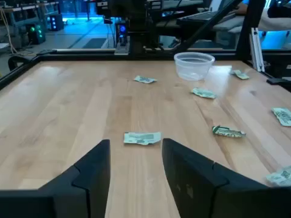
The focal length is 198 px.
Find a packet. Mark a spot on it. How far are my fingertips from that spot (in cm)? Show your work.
Where the fingertips would meet: pixel (135, 145), depth ≈ 11.0 cm
Packet: pixel (143, 138), depth ≈ 32.6 cm
Ahead = object depth - fingertip depth = 32.6 - 11.0 = 21.6 cm
Right of the fingertips ≈ 3.3 cm
Down from the fingertips ≈ 2.7 cm
Distance = √(ahead² + right² + down²) = √(21.6² + 3.3² + 2.7²) = 22.0 cm
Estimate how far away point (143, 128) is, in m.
0.353
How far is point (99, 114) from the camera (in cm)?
39.9
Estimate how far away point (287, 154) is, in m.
0.286
